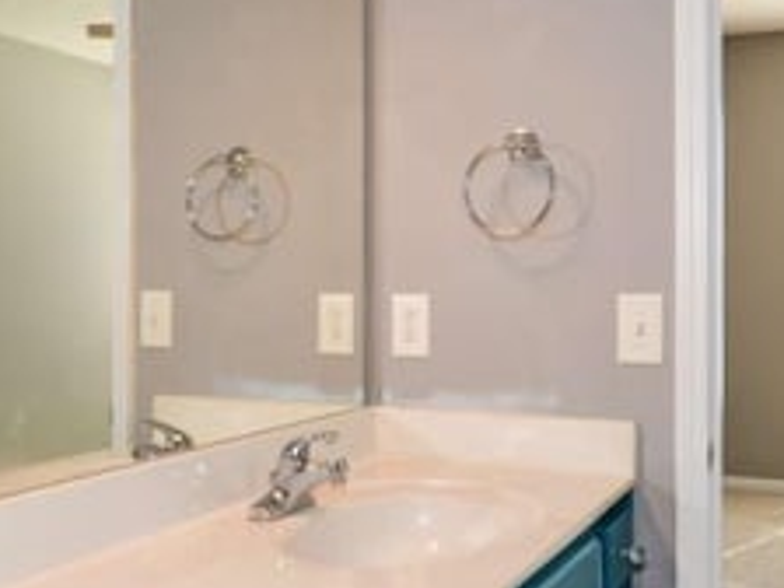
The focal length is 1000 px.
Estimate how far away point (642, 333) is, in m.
1.862
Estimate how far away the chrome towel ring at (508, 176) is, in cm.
197.2
